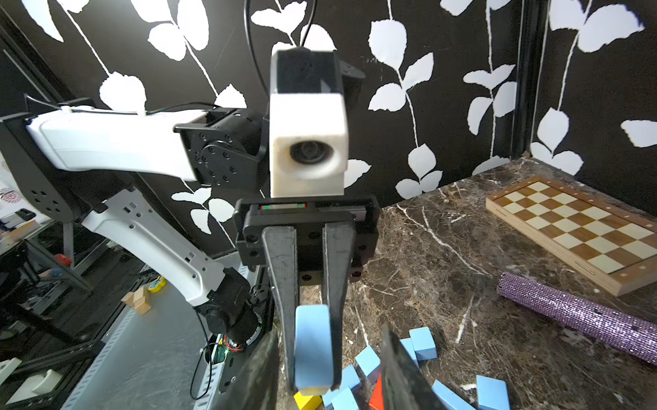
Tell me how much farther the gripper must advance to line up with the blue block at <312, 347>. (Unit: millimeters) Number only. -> 6
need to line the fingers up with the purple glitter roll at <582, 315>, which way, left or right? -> right
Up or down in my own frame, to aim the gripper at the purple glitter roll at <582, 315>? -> down
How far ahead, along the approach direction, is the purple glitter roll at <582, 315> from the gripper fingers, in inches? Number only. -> 5.7
